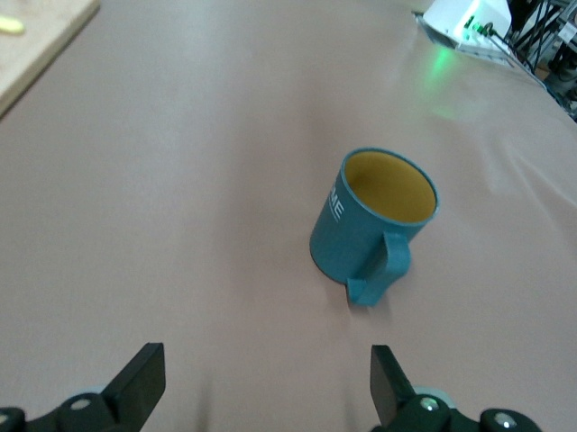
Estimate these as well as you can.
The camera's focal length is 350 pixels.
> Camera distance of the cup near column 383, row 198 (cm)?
Approx. 30.4 centimetres.
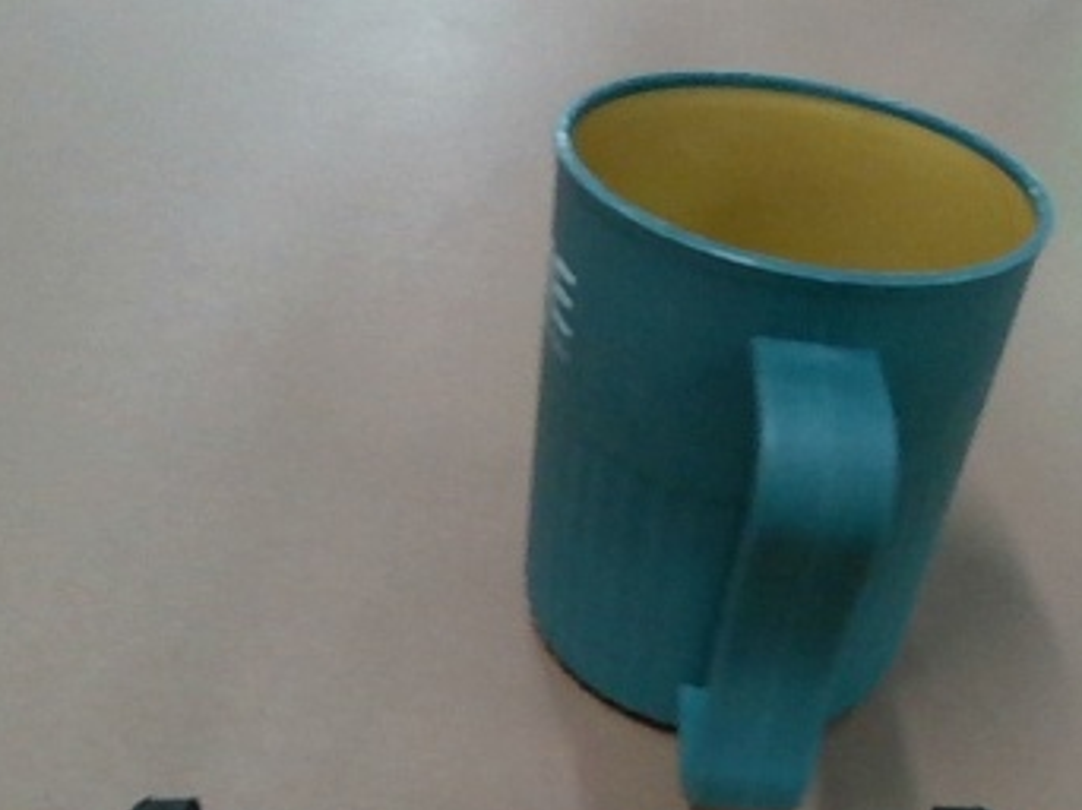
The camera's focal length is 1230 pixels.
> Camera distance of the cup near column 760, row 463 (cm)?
Approx. 15.3 centimetres.
